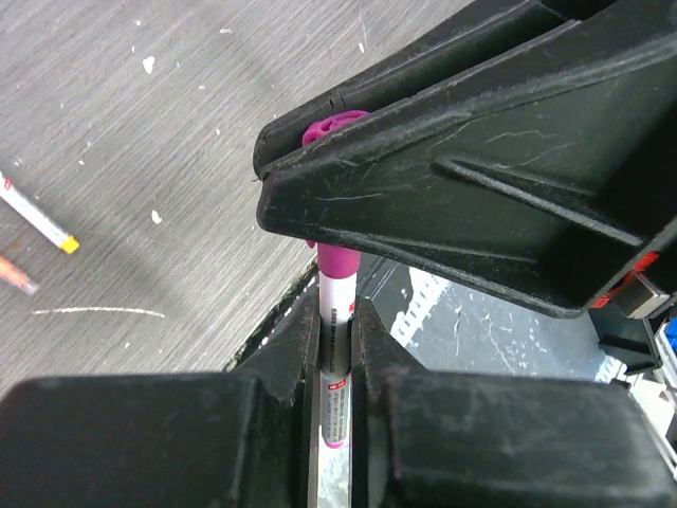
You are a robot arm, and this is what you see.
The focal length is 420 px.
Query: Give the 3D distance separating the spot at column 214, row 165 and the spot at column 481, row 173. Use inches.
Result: 10.4
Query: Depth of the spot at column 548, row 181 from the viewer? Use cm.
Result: 9.1
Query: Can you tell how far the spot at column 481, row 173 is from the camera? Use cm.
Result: 8.7
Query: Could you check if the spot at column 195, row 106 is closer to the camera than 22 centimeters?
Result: no
